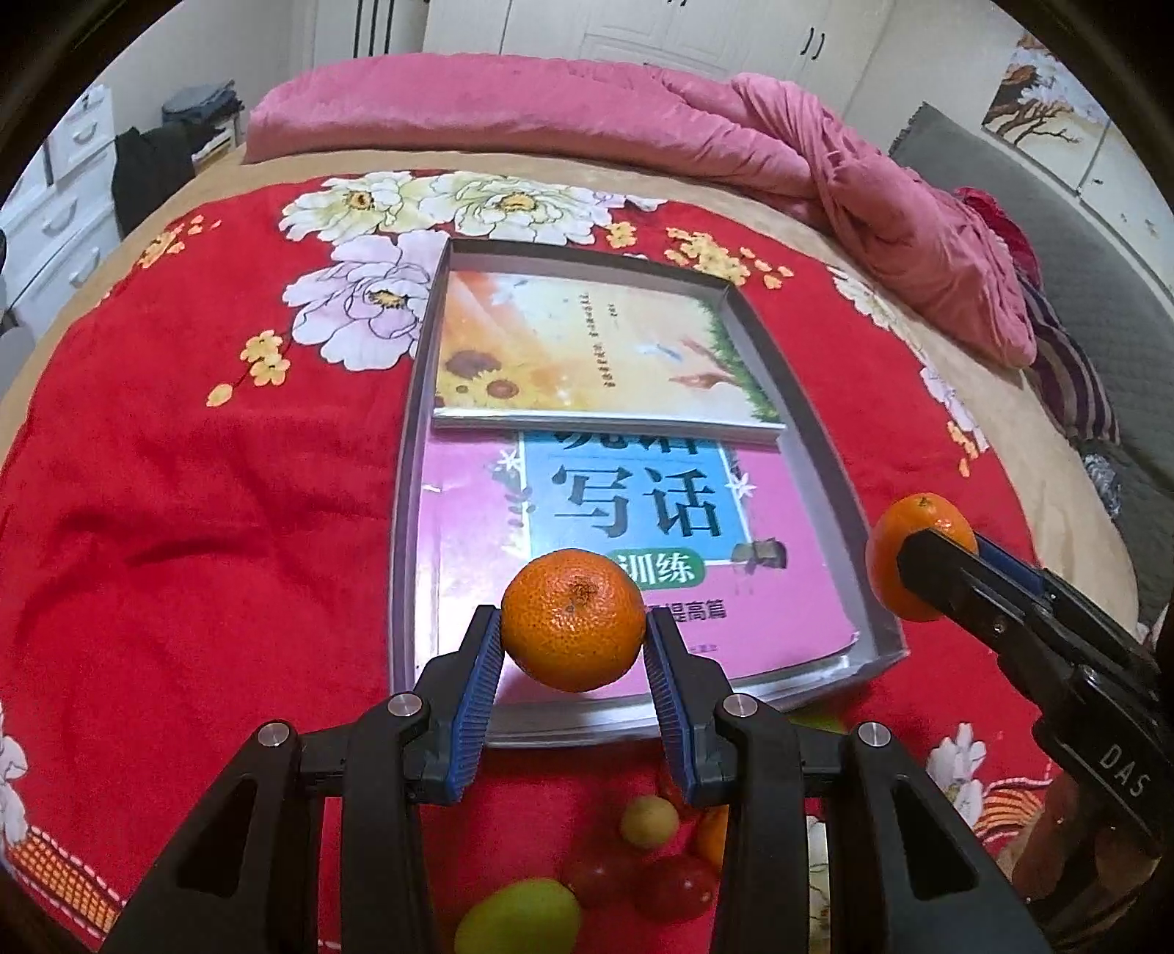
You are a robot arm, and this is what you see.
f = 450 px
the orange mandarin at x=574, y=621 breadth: 3.7 centimetres.
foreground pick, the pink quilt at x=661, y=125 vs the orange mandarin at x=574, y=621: The orange mandarin.
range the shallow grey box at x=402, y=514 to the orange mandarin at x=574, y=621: 9.2 centimetres.
